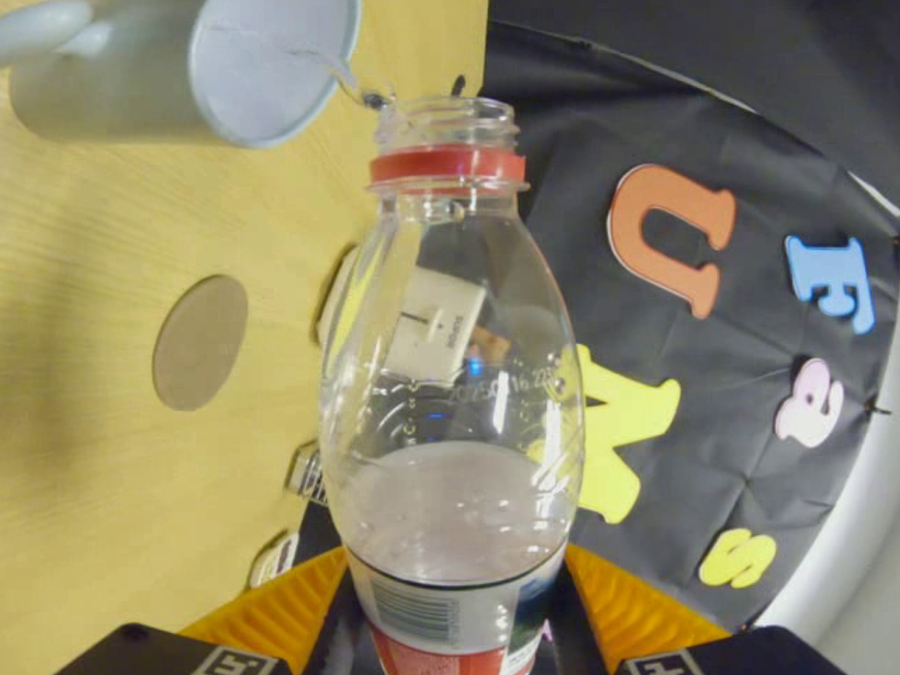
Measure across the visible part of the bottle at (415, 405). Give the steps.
Actual size ~ 5.7 cm
Endpoints: (320, 405), (582, 405)
Size in the image = 582 - 320 = 262 px
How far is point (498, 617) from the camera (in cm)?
10.0
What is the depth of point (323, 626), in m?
0.092
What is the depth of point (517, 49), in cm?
79.8
